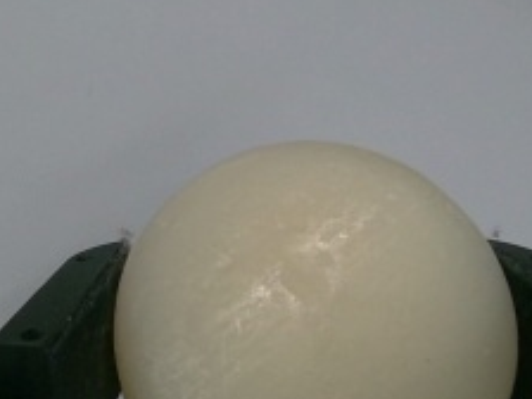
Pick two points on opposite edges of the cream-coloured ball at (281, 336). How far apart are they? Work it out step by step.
True size ≈ 6.0 cm
Edges: (117, 336), (514, 336)
Size in pixels = 514 - 117 = 397 px
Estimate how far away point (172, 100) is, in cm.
23.0
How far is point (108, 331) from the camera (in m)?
0.082
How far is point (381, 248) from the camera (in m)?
0.075
